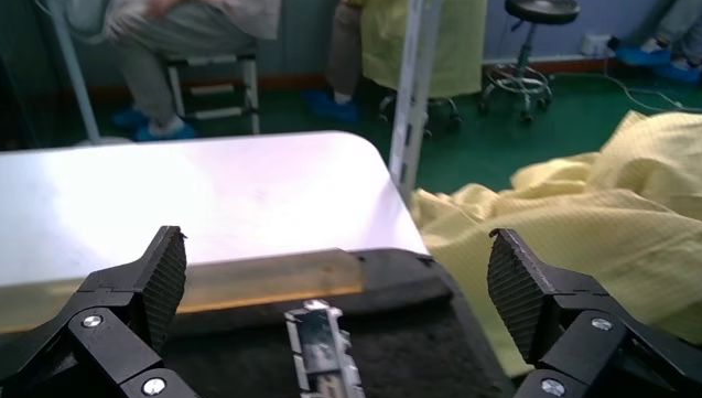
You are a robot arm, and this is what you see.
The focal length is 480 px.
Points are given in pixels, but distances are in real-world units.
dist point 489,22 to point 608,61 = 0.9 m
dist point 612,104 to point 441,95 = 1.2 m
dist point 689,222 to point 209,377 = 0.4 m
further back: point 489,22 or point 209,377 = point 489,22
